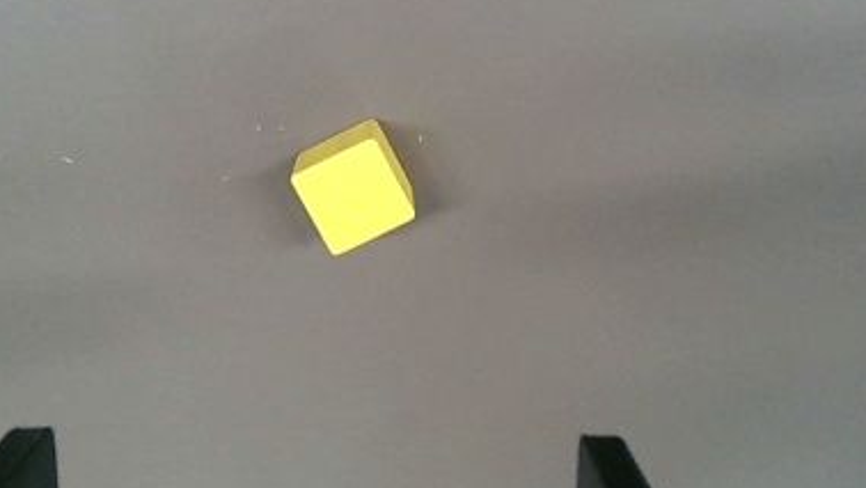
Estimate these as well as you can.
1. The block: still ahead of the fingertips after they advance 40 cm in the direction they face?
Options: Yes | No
No
